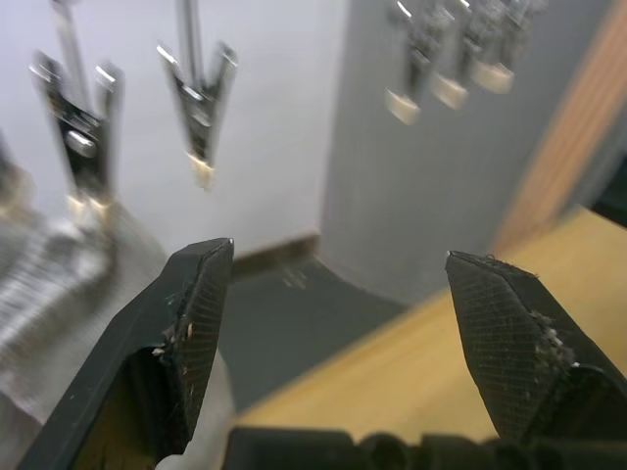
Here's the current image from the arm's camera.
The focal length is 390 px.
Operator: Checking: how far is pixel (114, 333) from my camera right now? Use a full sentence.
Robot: The estimated depth of pixel (114, 333) from the camera is 6.4 centimeters.
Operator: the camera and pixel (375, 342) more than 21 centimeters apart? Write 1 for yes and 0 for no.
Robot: 1
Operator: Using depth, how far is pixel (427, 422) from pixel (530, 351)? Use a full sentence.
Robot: A straight line from pixel (427, 422) to pixel (530, 351) would be 21.3 centimeters long.
